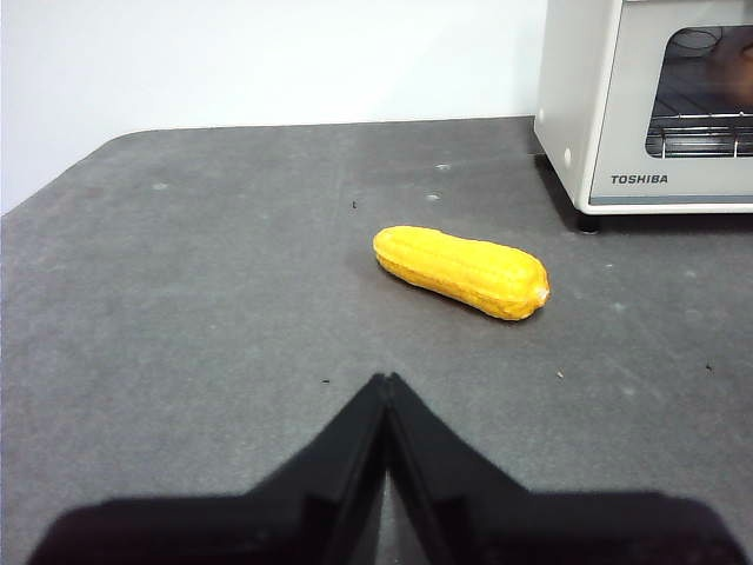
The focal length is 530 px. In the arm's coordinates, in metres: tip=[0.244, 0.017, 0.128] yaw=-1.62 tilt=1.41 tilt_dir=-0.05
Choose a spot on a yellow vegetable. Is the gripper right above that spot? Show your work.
Yellow vegetable: pixel (492, 277)
Spot straight below the gripper: below the picture
Error right in the picture ≈ 0.064 m
Error up in the picture ≈ 0.198 m
Picture right, in the arm's axes = (cos(yaw), sin(yaw)) = (cos(-1.62), sin(-1.62)) = (-0.049, -0.999)
Picture up, in the arm's axes = (-sin(yaw), cos(yaw)) = (0.999, -0.049)
Move = error right × picture right + error up × picture up = 0.064 × (-0.049, -0.999) + 0.198 × (0.999, -0.049) = (0.195, -0.074) m
Goal = tip + move = (0.244, 0.017) + (0.195, -0.074) = (0.439, -0.057) m
Distance to move = √(0.195² + (-0.074)²) = 0.209 m
Lined up (within 0.02 m)? 0.209 ≥ 0.02, so no
